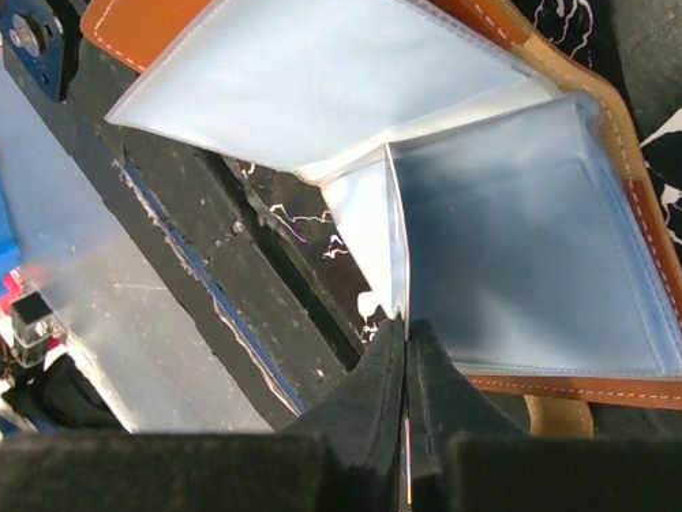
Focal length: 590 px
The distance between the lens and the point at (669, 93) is 0.10 metres.
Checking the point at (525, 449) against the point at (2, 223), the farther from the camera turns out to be the point at (2, 223).
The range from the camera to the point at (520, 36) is 0.11 metres.
